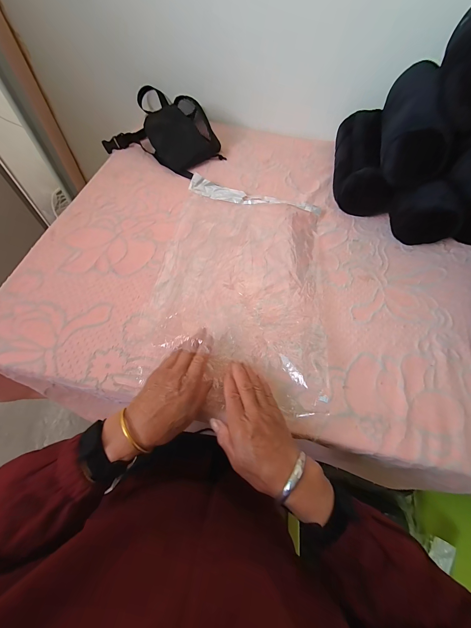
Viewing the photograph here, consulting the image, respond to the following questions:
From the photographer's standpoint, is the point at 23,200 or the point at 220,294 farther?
the point at 23,200

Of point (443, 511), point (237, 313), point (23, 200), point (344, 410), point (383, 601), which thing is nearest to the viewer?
point (383, 601)

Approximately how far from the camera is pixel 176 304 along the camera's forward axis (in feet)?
1.367

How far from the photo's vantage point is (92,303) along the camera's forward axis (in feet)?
1.387

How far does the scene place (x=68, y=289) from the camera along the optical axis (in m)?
0.430

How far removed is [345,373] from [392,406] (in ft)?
0.256

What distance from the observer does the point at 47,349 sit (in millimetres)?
377

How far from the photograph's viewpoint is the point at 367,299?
46.5 centimetres

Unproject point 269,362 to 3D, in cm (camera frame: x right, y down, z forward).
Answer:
(5.2, 7.4, 38.0)

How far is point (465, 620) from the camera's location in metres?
0.212

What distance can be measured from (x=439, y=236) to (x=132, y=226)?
0.630 metres

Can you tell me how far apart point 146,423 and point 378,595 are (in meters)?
0.275

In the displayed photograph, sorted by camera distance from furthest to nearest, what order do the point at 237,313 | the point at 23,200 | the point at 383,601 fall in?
the point at 23,200
the point at 237,313
the point at 383,601

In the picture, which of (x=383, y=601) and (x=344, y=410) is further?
(x=344, y=410)

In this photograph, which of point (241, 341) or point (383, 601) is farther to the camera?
point (241, 341)

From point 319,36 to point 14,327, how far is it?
114.5 cm

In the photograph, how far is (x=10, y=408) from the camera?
78.1 centimetres

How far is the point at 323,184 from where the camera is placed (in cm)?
62.0

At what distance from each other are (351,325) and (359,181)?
1.041 ft

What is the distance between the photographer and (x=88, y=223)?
0.504 meters

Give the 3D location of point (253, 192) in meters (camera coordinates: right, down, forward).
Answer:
(0.045, -0.295, 0.597)

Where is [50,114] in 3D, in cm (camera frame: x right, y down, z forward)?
(-61.1, -66.0, 81.4)

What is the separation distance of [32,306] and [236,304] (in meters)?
0.339
